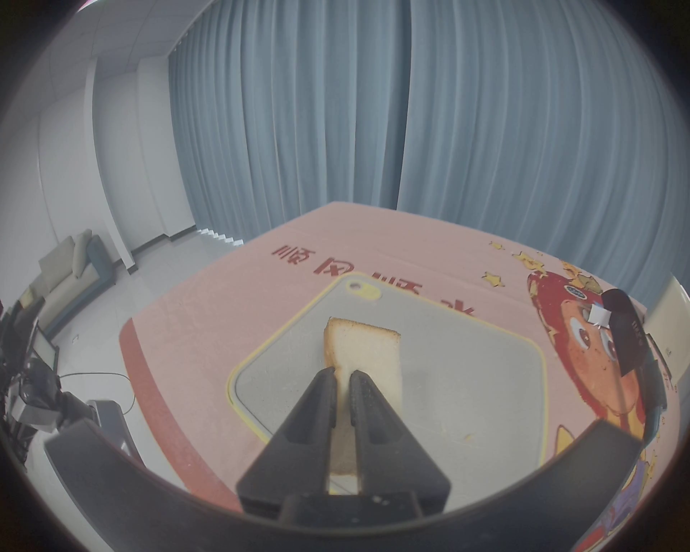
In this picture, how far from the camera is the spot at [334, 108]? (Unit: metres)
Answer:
0.807 m
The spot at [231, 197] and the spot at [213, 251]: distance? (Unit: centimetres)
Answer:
73.3 cm
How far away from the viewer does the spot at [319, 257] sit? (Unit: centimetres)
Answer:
28.4 cm
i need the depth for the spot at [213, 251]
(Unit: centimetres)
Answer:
195.8 cm
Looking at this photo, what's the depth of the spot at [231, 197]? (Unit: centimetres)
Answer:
164.0 cm
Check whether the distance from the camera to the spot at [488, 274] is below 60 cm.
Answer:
yep
